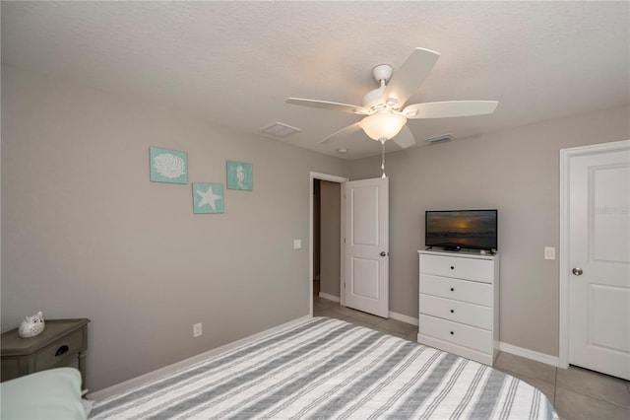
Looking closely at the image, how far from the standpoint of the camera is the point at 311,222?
11.8ft

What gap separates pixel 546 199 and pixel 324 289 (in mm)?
3403

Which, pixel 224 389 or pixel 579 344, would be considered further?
pixel 579 344

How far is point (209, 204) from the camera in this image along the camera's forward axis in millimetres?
2553

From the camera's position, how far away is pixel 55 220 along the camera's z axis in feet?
5.81

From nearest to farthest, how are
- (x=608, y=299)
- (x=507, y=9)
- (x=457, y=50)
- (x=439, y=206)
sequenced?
(x=507, y=9)
(x=457, y=50)
(x=608, y=299)
(x=439, y=206)

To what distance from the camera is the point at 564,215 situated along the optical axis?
2443mm

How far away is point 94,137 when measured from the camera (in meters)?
1.92

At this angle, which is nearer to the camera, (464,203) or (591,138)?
(591,138)

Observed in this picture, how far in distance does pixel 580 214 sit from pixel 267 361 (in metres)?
3.06

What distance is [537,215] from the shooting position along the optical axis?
259cm

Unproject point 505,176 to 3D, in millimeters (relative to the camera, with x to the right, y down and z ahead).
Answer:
(2090, -362, 2773)

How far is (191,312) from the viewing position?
2.42 meters

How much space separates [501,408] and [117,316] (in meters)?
2.54

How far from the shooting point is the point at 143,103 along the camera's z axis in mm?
2148

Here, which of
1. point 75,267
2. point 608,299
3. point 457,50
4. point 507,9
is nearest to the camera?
point 507,9

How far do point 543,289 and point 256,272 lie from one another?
3024 millimetres

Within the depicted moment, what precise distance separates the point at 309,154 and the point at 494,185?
7.47ft

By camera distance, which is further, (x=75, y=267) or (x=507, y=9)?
(x=75, y=267)

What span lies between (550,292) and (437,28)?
2739 mm

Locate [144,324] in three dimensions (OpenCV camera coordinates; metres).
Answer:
(-1.45, 0.97, 2.14)

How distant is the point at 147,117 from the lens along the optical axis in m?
2.17

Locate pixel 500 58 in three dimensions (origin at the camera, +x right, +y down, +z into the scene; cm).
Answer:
(111, -91, 152)
